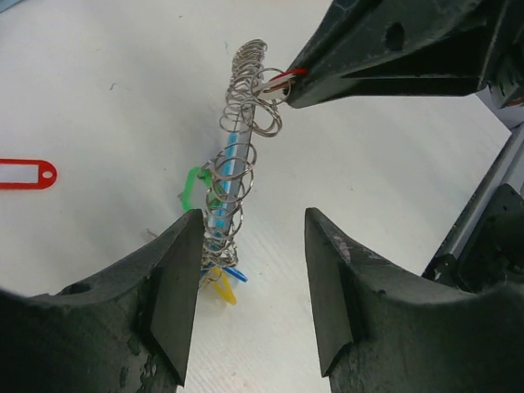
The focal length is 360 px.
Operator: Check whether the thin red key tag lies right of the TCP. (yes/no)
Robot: no
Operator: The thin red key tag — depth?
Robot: The thin red key tag lies at roughly 24.0 centimetres from the camera.
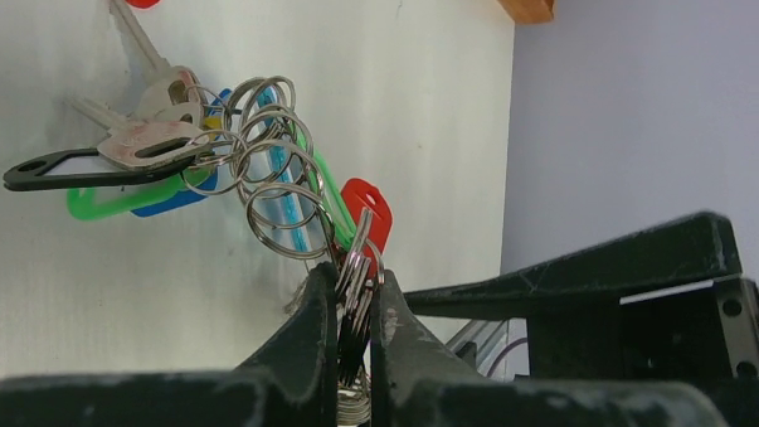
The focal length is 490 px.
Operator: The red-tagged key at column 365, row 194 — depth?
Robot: The red-tagged key at column 365, row 194 lies at roughly 15.8 centimetres from the camera.
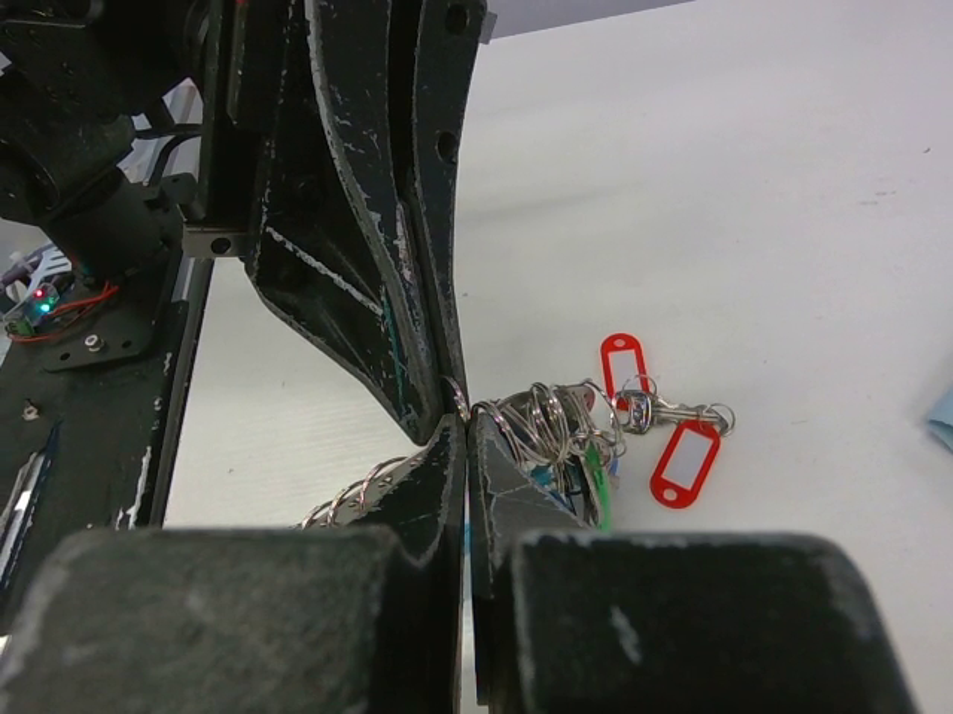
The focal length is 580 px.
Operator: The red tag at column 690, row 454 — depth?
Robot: The red tag at column 690, row 454 lies at roughly 27.8 centimetres from the camera.
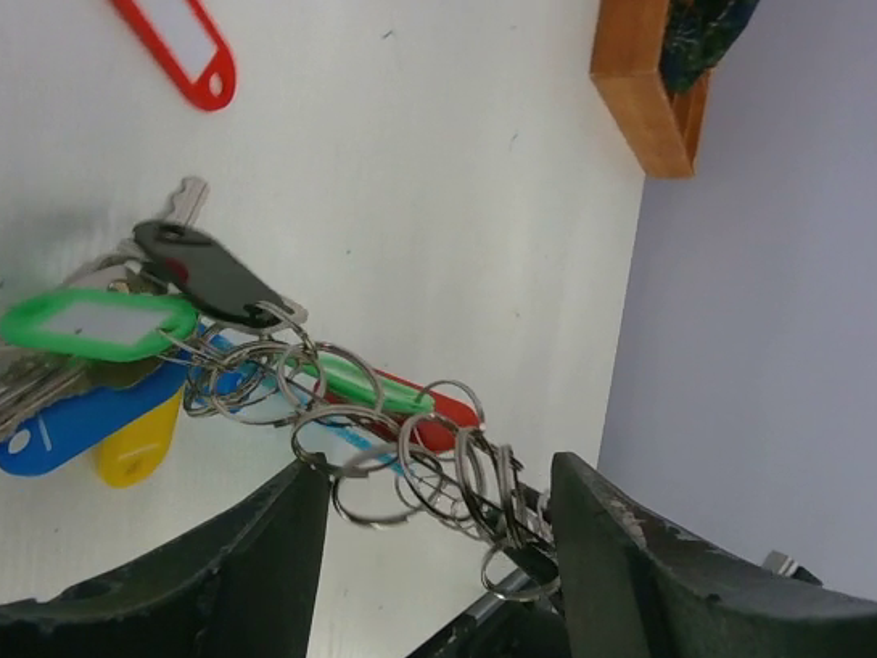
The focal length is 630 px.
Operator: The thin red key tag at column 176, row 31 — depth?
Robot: The thin red key tag at column 176, row 31 lies at roughly 16.5 centimetres from the camera.
